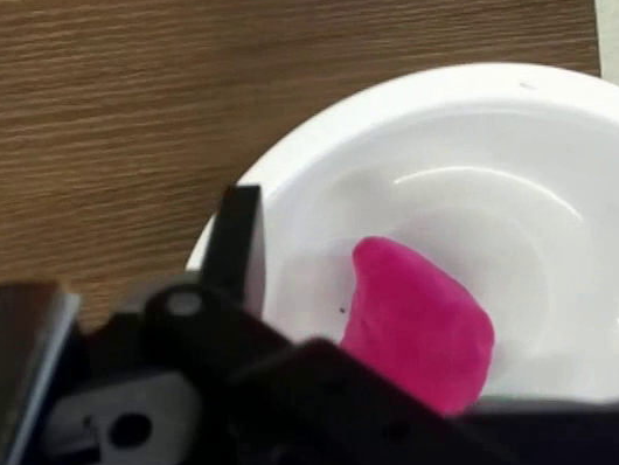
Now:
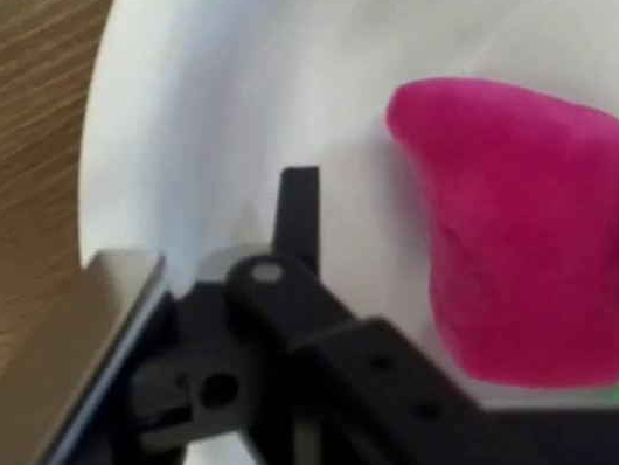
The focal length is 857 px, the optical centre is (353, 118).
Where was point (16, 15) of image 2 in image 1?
[137, 112]
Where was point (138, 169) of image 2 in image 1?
hidden
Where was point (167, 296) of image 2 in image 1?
on the gripper
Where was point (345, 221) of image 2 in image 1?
[292, 294]
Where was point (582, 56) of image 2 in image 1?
[451, 244]
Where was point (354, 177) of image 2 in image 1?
[306, 271]
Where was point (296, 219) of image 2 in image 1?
on the gripper
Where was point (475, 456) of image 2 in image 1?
on the gripper
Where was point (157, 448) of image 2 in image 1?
on the gripper
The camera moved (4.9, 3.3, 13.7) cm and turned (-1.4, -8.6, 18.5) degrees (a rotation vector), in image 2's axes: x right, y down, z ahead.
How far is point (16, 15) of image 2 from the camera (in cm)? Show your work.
Same point in image 1: (137, 112)
Lens distortion: small
Without the rotation = (137, 112) rotated by (1.4, 8.6, -18.5) degrees = (273, 139)
Shift in x = 273 - 16 = 257 px
Pixels from centre = 273 - 353 = -80 px
Depth = (focal length * move right - pixels from centre * move ahead) / shift = (857 * 4.9 - (-80) * 13.7) / 257 = (4199.3 - (-1096)) / 257 = 5295.3 / 257 = 20.6 cm
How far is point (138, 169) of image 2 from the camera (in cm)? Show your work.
Same point in image 1: hidden, so can't triangulate
Depth ~ 14.4 cm
